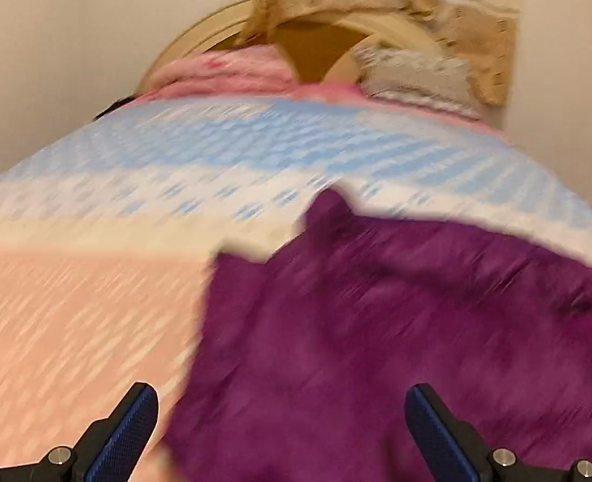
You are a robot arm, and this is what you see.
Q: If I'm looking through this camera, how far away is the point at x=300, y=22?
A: About 140.7 centimeters from the camera.
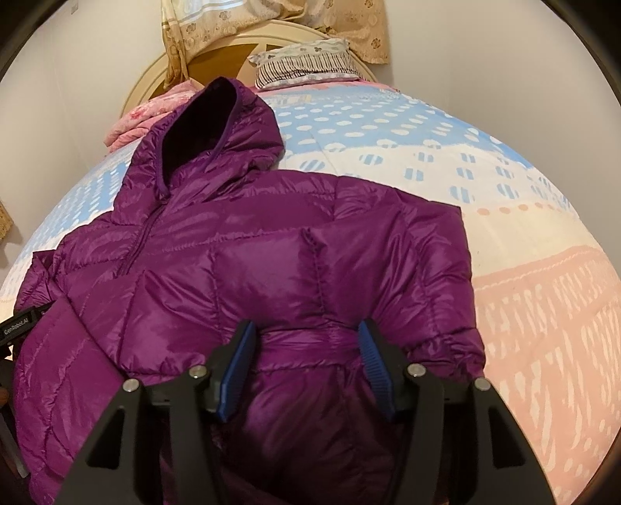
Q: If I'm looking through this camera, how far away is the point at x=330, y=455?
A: About 7.2 centimeters from the camera.
